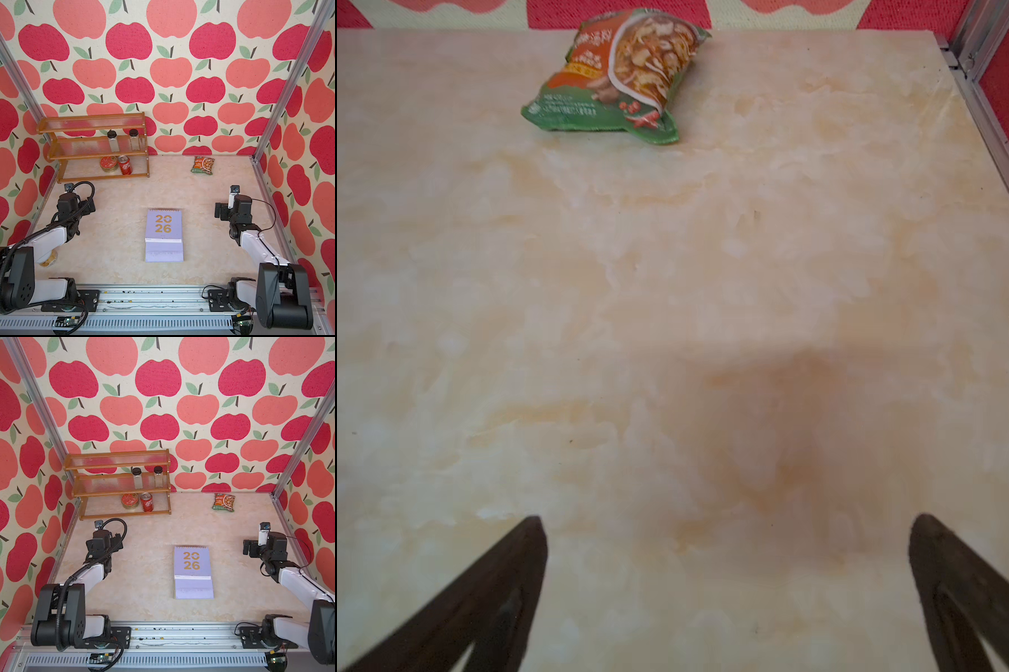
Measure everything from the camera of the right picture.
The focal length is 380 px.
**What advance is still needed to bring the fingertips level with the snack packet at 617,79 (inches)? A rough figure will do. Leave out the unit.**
10

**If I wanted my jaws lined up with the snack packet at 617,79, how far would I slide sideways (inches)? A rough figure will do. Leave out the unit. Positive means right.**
-3

